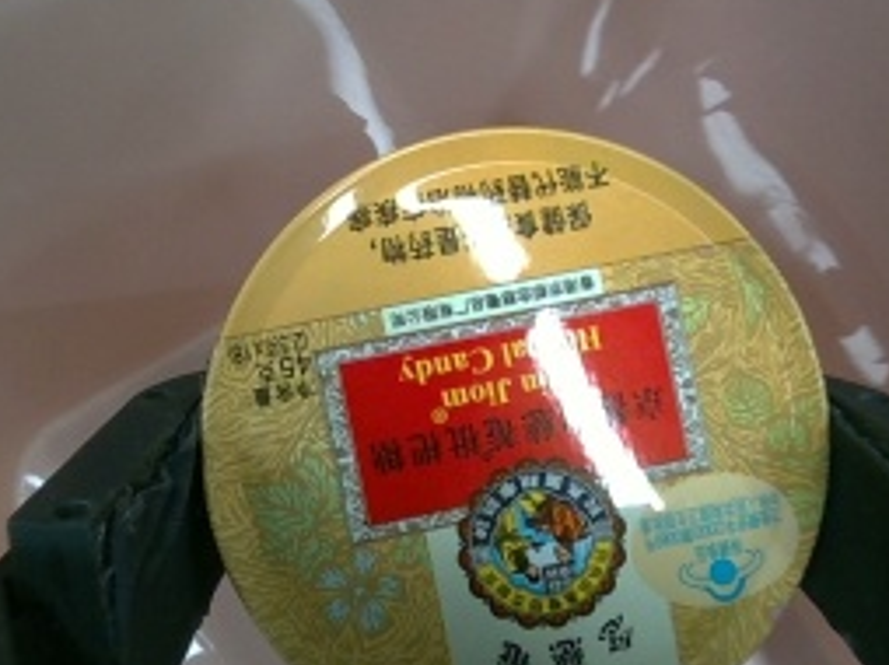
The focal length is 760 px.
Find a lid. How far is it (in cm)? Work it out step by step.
Position in the image: (516, 442)
Opposite edges: (208, 444), (824, 444)
Size in pixels = 824 - 208 = 616 px
Real size ≈ 6.5 cm
Depth = focal length * real size / size in pixels = 760 * 6.5 / 616 = 8.0 cm
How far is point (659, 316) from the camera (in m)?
0.080
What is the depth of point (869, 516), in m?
0.078
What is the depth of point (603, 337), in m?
0.080
